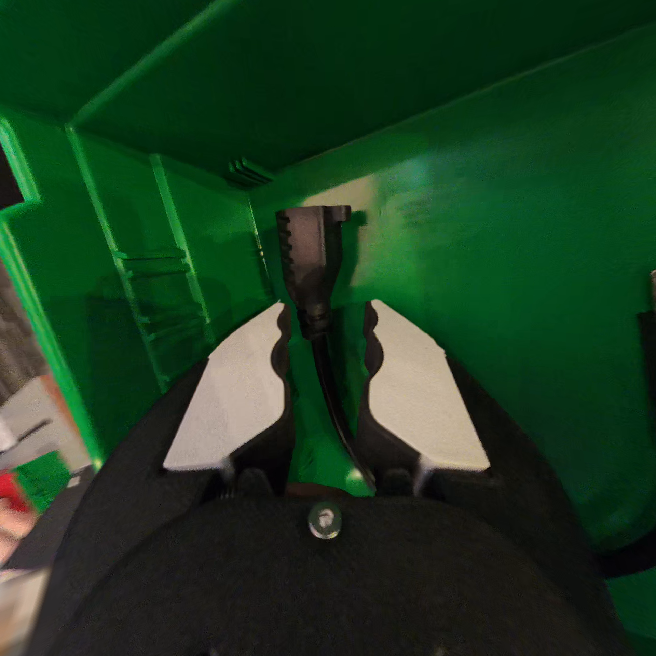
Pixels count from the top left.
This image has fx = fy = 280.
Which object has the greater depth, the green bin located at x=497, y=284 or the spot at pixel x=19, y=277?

The green bin located at x=497, y=284.

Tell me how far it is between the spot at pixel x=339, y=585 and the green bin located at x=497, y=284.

4.8in.

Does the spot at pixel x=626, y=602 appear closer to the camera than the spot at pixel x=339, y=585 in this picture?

No.

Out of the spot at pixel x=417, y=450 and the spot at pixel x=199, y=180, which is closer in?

The spot at pixel x=417, y=450.

